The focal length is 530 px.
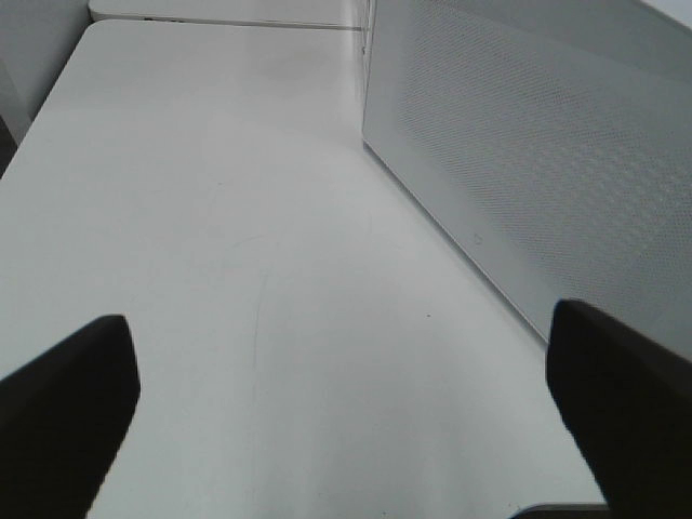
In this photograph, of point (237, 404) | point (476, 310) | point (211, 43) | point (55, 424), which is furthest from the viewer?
point (211, 43)

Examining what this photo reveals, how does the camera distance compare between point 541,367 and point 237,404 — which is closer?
point 237,404

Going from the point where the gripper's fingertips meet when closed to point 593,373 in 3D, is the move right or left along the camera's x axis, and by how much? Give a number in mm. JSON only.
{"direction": "right", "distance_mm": 49}

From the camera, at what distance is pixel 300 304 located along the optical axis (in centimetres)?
42.2

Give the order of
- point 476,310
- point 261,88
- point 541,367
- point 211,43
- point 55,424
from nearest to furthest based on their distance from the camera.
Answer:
point 55,424
point 541,367
point 476,310
point 261,88
point 211,43

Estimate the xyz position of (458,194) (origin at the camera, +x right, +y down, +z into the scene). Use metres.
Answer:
(0.094, -0.034, 0.438)

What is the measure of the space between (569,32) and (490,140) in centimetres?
9.8

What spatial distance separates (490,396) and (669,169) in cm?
19.2

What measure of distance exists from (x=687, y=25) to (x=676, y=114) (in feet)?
0.13

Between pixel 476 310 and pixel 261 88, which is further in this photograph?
pixel 261 88

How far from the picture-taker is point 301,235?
0.47m

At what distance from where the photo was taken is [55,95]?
58.1 cm

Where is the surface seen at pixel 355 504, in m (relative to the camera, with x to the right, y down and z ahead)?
(0.007, 0.165, 0.330)

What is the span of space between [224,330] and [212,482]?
0.11 m

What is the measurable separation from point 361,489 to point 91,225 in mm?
312

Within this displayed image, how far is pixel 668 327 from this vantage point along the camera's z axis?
0.31 m

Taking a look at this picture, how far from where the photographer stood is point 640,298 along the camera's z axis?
0.32 metres

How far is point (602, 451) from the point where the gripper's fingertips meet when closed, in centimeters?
5.4

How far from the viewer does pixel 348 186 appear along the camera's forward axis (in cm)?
51.2

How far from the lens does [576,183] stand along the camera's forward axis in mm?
328

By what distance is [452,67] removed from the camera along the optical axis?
0.39m

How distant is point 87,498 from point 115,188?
43.7 cm

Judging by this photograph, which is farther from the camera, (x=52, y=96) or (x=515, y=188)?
(x=52, y=96)

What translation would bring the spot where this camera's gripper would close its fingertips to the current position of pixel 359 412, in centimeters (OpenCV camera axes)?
(1.1, 9.0, 24.7)

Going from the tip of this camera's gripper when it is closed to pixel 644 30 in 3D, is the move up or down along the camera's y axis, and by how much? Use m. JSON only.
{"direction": "up", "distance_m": 0.131}

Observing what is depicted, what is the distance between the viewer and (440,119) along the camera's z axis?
16.66 inches

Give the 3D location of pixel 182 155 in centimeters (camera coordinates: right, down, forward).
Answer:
(-16.0, -8.0, 52.9)
